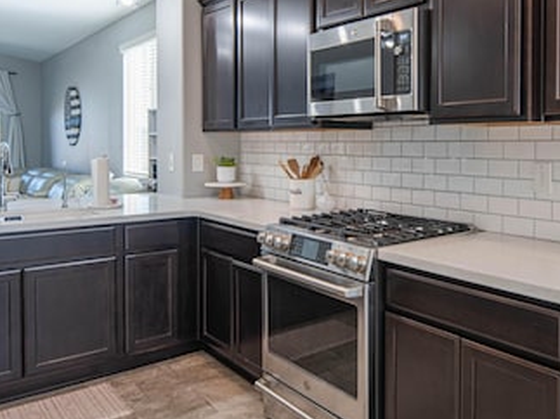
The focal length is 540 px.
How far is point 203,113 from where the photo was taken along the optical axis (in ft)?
13.2

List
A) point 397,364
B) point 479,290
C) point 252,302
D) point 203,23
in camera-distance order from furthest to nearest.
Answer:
point 203,23, point 252,302, point 397,364, point 479,290

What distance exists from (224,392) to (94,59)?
555cm

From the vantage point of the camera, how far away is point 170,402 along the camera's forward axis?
2.99 m

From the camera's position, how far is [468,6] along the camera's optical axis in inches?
71.0

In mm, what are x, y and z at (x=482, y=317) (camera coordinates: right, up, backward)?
(628, -335, -1620)

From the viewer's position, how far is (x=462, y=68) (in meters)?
1.87

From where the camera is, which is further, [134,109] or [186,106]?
[134,109]

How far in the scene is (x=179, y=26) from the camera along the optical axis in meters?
3.93

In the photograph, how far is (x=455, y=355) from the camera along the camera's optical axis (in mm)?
1734

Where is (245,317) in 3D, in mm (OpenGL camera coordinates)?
(-155, -558, -3000)

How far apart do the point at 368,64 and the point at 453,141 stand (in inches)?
21.5

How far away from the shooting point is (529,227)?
2.09m

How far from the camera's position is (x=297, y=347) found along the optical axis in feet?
8.12

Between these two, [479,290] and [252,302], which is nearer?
[479,290]

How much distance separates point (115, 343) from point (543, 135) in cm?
257

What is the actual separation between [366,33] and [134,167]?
182 inches

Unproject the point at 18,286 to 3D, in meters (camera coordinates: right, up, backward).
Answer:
(-1.26, -0.36, -3.06)

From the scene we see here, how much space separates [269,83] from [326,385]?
171cm

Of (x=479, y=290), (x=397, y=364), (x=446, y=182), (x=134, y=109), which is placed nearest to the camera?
(x=479, y=290)

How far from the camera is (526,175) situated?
209cm

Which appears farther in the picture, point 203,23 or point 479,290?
point 203,23

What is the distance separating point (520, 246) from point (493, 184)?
15.5 inches
